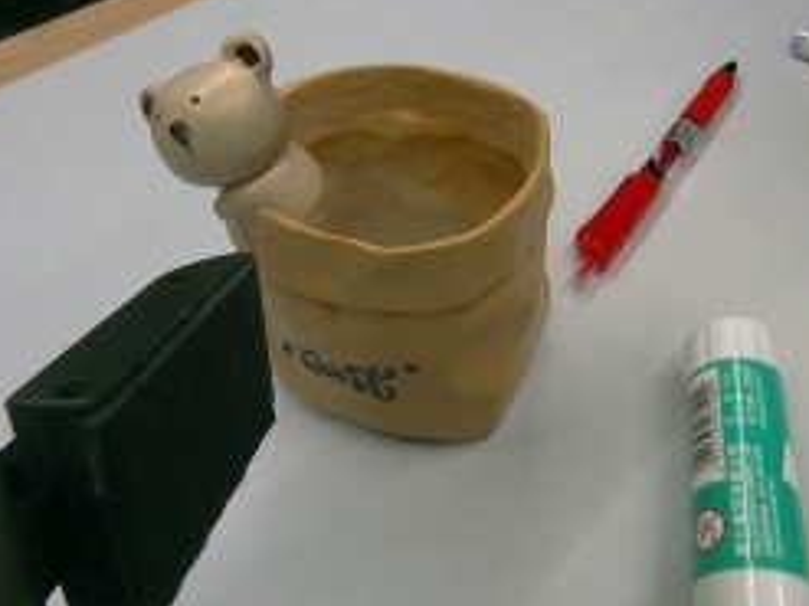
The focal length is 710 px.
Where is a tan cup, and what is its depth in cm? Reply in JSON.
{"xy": [401, 283], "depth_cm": 14.7}
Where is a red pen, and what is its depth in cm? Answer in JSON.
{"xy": [601, 240], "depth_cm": 23.6}
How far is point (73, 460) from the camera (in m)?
0.065
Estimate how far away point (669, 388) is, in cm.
20.7
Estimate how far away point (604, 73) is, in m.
0.322
